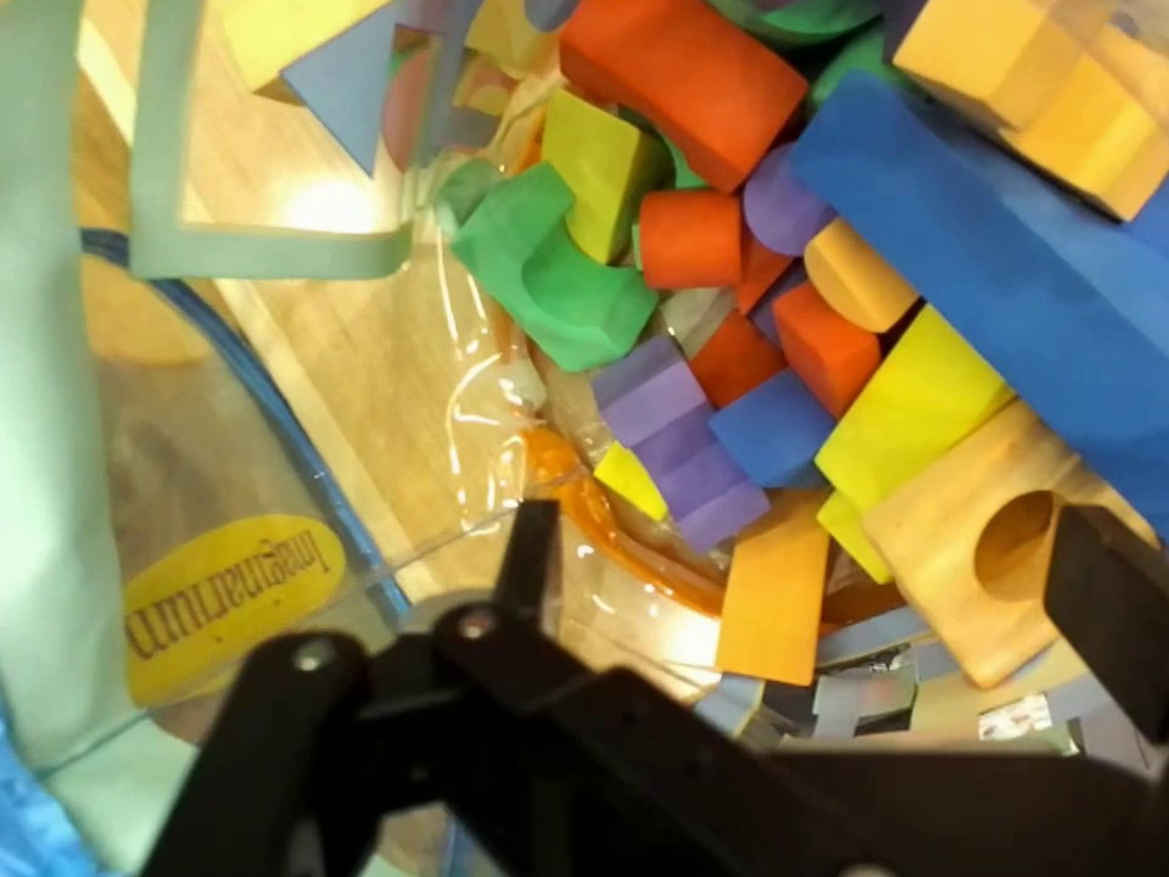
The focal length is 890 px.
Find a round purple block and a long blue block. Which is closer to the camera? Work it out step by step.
Round purple block: at (786, 201), depth: about 29.2 cm
Long blue block: at (1070, 318), depth: about 23.4 cm
Compare the depths: 23.4 < 29.2
Closer: long blue block
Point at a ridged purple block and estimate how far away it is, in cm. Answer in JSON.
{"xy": [683, 445], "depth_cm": 34.8}
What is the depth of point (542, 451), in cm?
38.4
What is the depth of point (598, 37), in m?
0.284
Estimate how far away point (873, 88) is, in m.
0.246
